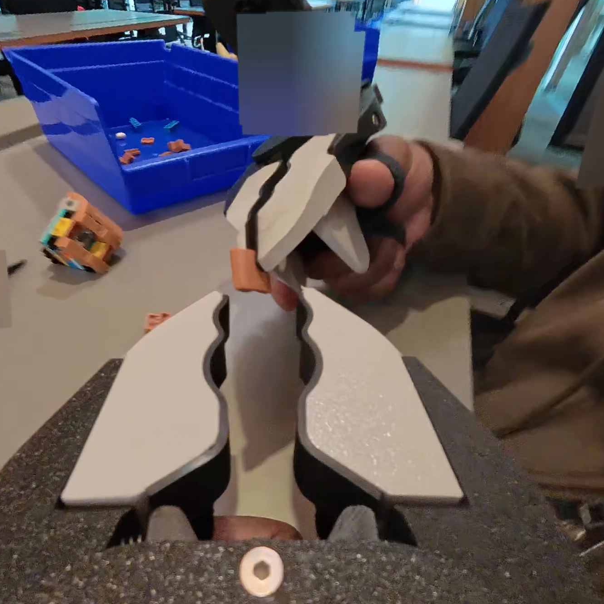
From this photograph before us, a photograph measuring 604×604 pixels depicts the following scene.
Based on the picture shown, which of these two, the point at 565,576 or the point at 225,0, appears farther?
the point at 225,0

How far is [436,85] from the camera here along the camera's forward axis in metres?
1.266

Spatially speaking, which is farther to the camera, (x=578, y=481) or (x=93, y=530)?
(x=578, y=481)

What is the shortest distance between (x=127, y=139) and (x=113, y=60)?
0.352 feet

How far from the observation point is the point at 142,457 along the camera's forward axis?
0.065 metres

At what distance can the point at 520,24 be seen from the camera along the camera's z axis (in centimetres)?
83.0

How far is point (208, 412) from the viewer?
0.076 metres

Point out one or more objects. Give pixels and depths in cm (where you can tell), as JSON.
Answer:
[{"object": "blue bin", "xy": [74, 107]}, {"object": "orange plate", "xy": [247, 270], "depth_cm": 14.1}]

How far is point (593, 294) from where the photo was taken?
10.90 inches

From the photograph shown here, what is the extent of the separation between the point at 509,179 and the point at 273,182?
0.203m

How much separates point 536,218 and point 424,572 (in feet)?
1.056

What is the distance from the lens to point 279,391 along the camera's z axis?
0.216 m

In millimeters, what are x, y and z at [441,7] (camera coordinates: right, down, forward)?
(1640, -3596, 4946)

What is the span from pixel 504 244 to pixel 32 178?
0.484m

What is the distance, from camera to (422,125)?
81.3 cm

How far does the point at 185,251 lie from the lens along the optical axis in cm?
31.6

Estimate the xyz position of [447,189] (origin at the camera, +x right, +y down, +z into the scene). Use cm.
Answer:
(9.7, -7.6, 27.1)
